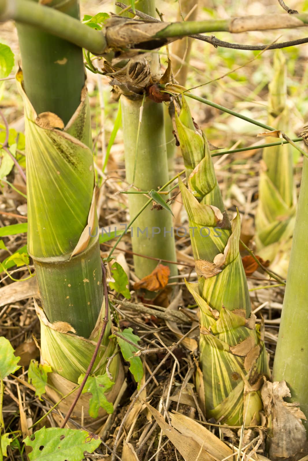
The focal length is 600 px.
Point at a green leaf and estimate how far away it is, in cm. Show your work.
Pixel: (113, 135)
Endpoints: (103, 171), (120, 105)
Apparent size = √((120 - 103)² + (171 - 105)²) = 68 px
Actual size ≈ 11.6 cm
Depth = focal length · actual size / apparent size = 600 · 11.6 / 68 = 102.4 cm
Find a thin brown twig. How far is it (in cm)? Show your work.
Pixel: (95, 351)
Endpoints: (62, 428), (104, 265)
Apparent size = √((104 - 62)² + (428 - 265)²) = 168 px
Actual size ≈ 21.9 cm
Depth = focal length · actual size / apparent size = 600 · 21.9 / 168 = 78.2 cm
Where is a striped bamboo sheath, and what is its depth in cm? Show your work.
Pixel: (219, 291)
Endpoints: (182, 99), (240, 422)
Apparent size = √((240 - 182)² + (422 - 99)²) = 328 px
Actual size ≈ 42.3 cm
Depth = focal length · actual size / apparent size = 600 · 42.3 / 328 = 77.4 cm
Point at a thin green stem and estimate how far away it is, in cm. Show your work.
Pixel: (228, 111)
Endpoints: (185, 93), (274, 129)
Apparent size = √((274 - 185)² + (129 - 93)²) = 96 px
Actual size ≈ 11.7 cm
Depth = focal length · actual size / apparent size = 600 · 11.7 / 96 = 73.1 cm
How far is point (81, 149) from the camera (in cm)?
68.4
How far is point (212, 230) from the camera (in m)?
0.735
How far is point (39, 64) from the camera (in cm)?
62.7
